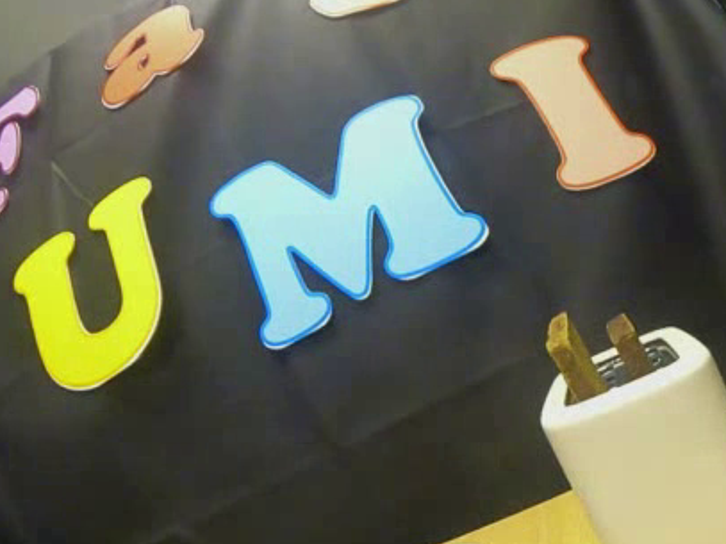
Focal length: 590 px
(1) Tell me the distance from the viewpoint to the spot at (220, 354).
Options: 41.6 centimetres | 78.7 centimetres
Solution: 78.7 centimetres
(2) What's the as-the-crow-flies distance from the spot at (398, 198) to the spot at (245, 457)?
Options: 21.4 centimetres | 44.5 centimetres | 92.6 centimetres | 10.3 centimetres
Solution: 44.5 centimetres
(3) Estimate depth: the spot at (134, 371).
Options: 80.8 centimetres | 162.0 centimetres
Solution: 80.8 centimetres
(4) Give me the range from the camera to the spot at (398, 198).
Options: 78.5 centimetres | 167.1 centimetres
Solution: 78.5 centimetres
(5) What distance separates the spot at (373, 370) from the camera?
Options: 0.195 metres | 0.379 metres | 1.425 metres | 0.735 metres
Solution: 0.735 metres
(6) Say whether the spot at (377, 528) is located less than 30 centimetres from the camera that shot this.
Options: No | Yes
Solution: No
